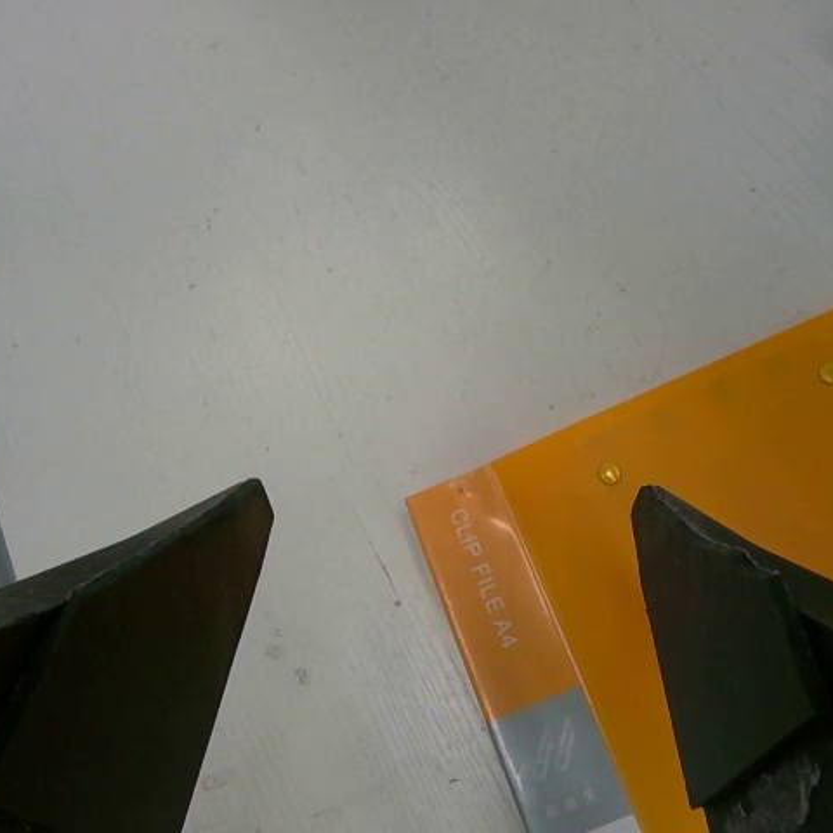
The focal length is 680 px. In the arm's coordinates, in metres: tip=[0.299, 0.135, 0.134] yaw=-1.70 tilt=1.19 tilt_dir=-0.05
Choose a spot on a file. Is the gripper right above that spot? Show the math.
File: at (825, 523)
Going straight down, the gripper lands at: (516, 555)
Error right in the picture ≈ 0.107 m
Error up in the picture ≈ 0.010 m
Picture right, in the arm's axes = (cos(yaw), sin(yaw)) = (cos(-1.70), sin(-1.70)) = (-0.129, -0.992)
Picture up, in the arm's axes = (-sin(yaw), cos(yaw)) = (0.992, -0.129)
Move = error right · picture right + error up · picture up = 0.107 · (-0.129, -0.992) + 0.010 · (0.992, -0.129) = (-0.004, -0.107) m
Goal = tip + move = (0.299, 0.135) + (-0.004, -0.107) = (0.295, 0.028) m
Distance to move = √((-0.004)² + (-0.107)²) = 0.107 m
Lined up (within 0.02 m)? 0.107 ≥ 0.02, so no
